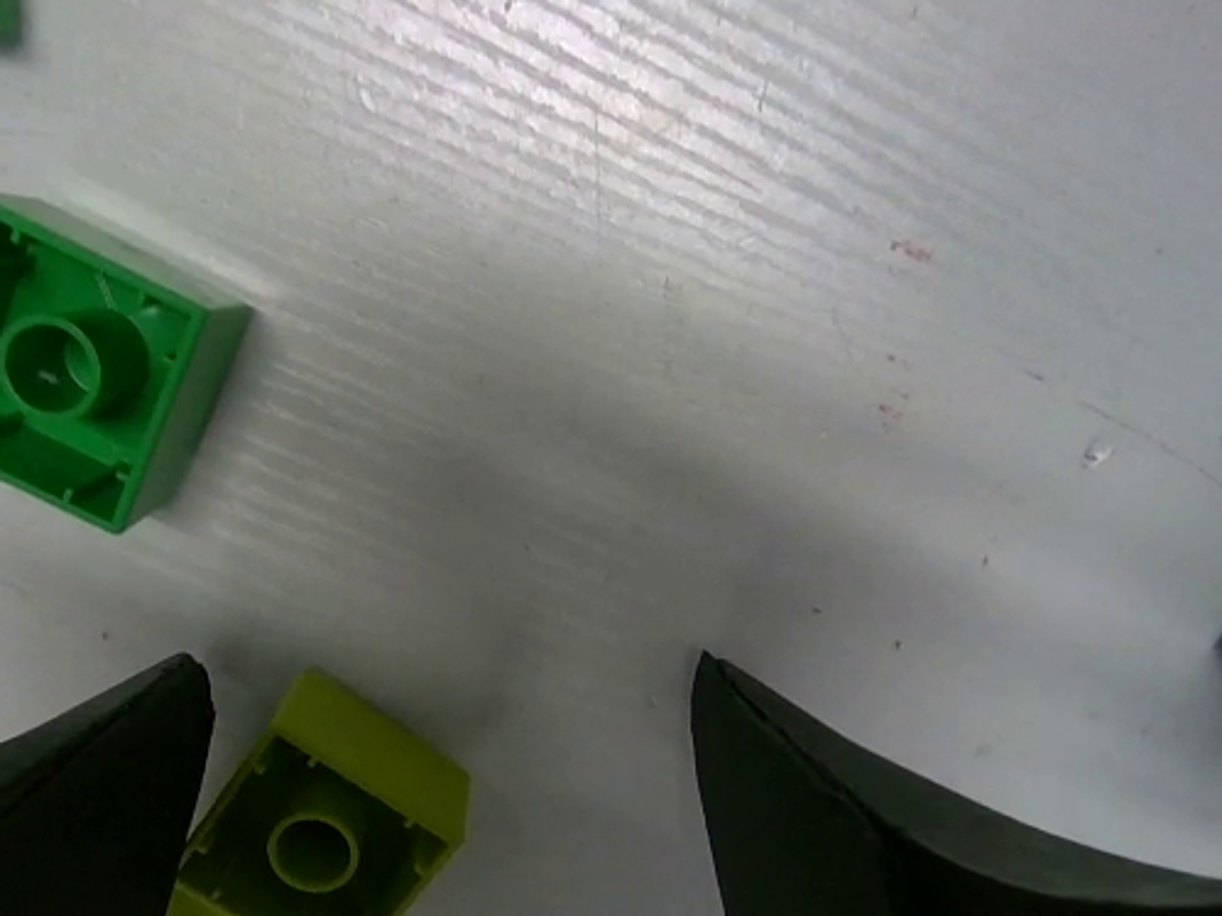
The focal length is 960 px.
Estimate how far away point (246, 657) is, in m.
0.152
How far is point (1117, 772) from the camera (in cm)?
15.2
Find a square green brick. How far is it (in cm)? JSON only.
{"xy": [339, 816], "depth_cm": 13.8}
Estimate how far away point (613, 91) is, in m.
0.125
